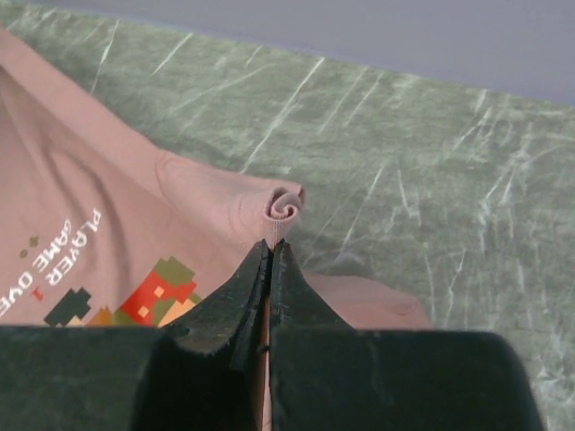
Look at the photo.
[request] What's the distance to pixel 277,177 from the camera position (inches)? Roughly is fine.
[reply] 16 in
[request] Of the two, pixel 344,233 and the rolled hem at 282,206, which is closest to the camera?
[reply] the rolled hem at 282,206
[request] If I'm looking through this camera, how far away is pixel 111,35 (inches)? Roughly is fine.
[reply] 19 in
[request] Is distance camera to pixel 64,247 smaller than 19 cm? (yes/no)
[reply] no
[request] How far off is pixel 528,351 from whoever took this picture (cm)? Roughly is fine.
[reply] 33 cm
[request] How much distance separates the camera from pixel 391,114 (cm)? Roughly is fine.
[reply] 41 cm
